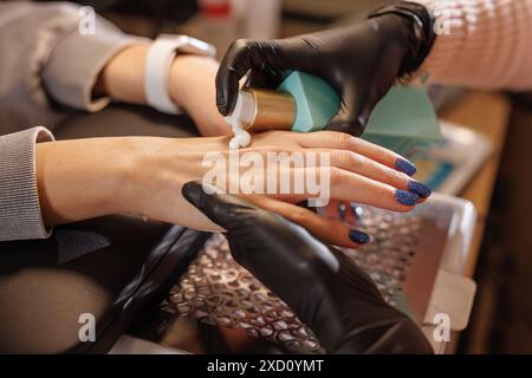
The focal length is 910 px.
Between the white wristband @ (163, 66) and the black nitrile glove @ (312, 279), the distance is 11.2 inches.
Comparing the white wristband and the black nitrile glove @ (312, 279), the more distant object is the white wristband.
